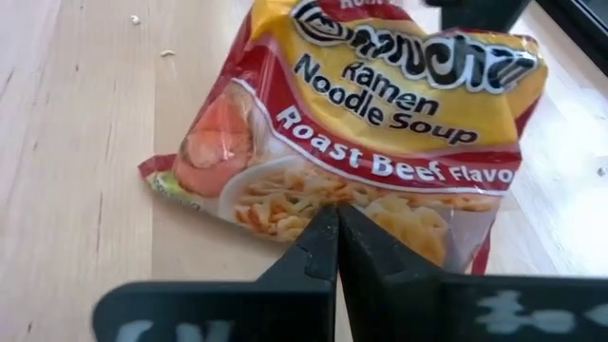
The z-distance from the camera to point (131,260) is 10.9 centimeters.
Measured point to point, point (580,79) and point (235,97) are 31.6 centimeters apart.
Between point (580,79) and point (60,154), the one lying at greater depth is point (580,79).
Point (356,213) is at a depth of 9.7 centimeters.
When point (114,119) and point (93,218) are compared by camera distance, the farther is point (114,119).
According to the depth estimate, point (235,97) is 11.1 centimeters from the camera.
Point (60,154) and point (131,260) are 5.4 centimeters apart.
